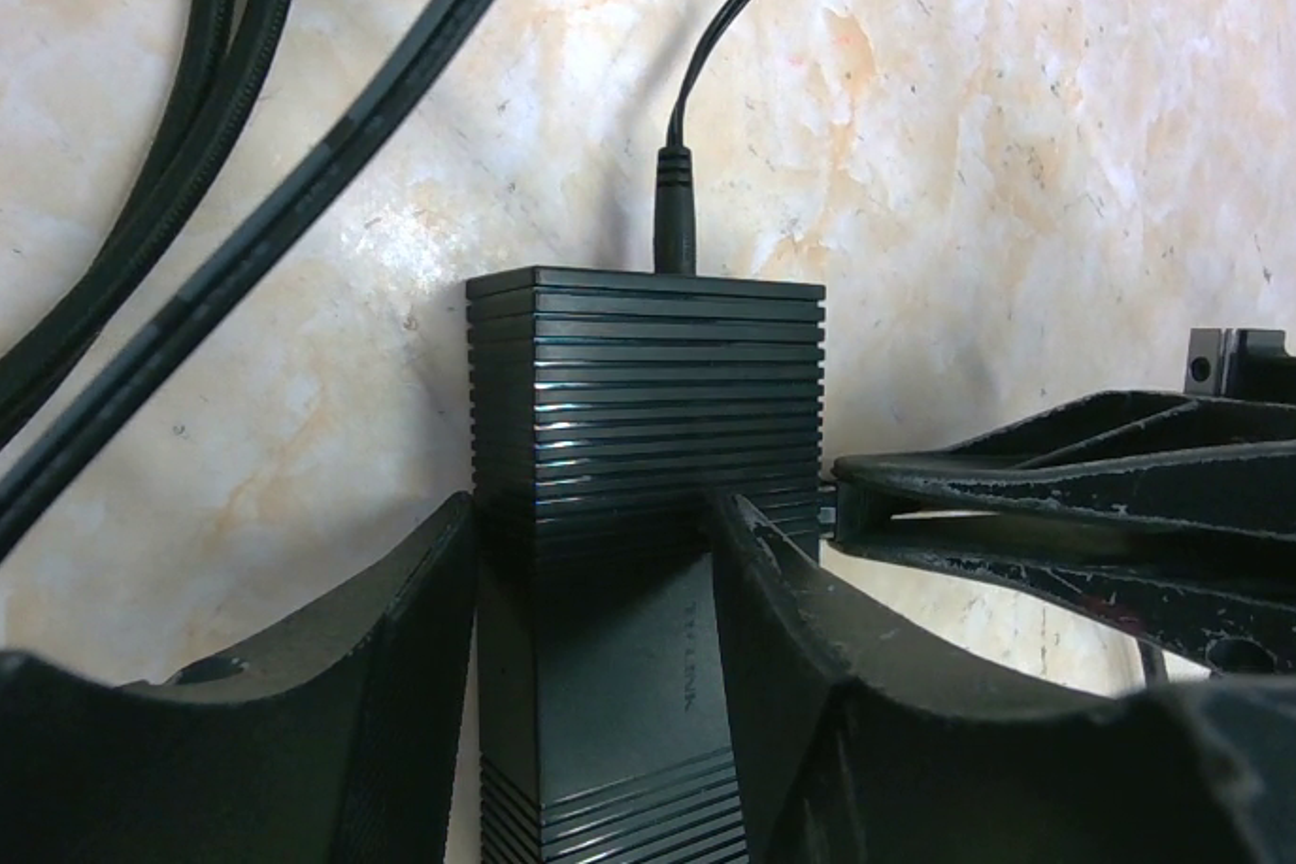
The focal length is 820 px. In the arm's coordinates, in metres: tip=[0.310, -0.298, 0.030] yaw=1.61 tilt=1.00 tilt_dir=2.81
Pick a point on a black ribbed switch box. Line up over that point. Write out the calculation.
Black ribbed switch box: at (648, 374)
Where the gripper would land: (598, 517)
Gap right in the image ≈ 0.003 m
Gap up in the image ≈ 0.025 m
Image right, in the arm's axes = (cos(yaw), sin(yaw)) = (cos(1.61), sin(1.61)) = (-0.039, 0.999)
Image up, in the arm's axes = (-sin(yaw), cos(yaw)) = (-0.999, -0.039)
Move = gap right × image right + gap up × image up = 0.003 × (-0.039, 0.999) + 0.025 × (-0.999, -0.039) = (-0.025, 0.002) m
Goal = tip + move = (0.310, -0.298) + (-0.025, 0.002) = (0.285, -0.296) m
Length of the move = √((-0.025)² + 0.002²) = 0.025 m
Already lined up (within 0.02 m)? 0.025 ≥ 0.02, so no
